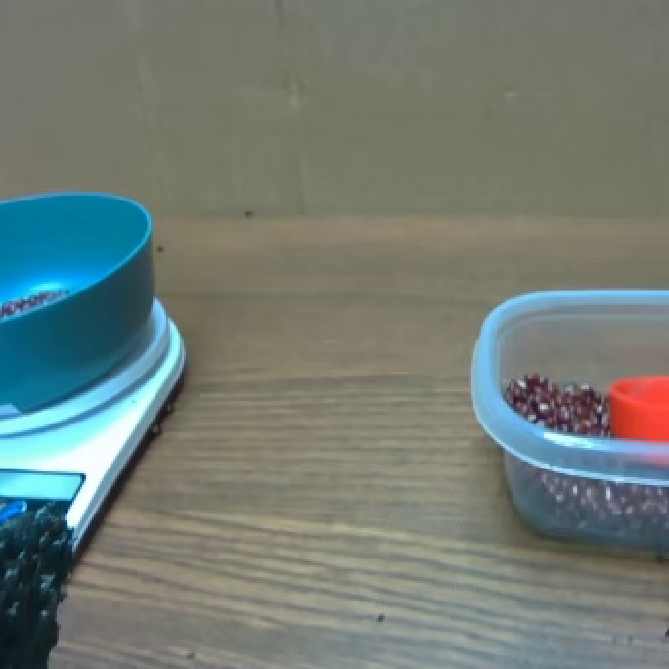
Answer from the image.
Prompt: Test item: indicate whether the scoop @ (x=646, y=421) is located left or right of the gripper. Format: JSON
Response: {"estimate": "right"}

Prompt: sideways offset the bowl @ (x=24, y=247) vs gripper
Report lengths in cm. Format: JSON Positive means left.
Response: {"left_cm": 23.5}

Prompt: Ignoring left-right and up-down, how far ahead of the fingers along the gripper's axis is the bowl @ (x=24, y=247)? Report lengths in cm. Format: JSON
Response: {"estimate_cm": 31.8}

